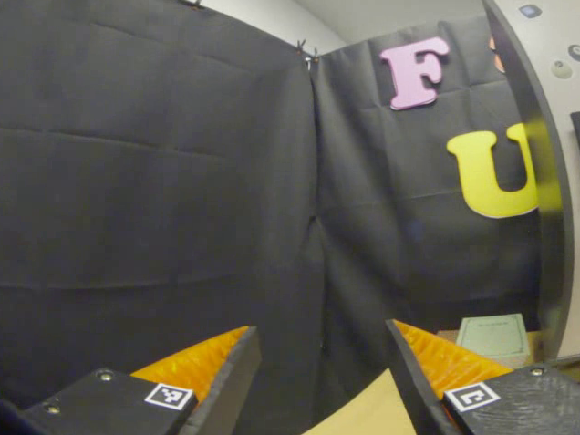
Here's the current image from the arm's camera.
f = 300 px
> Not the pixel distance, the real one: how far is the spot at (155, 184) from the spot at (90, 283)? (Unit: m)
0.329 m
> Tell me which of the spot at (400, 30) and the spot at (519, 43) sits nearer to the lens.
The spot at (519, 43)
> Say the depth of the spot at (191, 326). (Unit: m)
0.710 m
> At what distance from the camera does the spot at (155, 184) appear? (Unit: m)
0.692 m
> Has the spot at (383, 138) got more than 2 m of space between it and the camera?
No
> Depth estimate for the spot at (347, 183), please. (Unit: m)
1.031 m
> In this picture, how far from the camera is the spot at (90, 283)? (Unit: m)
0.549 m
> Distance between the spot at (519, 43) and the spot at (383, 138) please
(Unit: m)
0.658 m
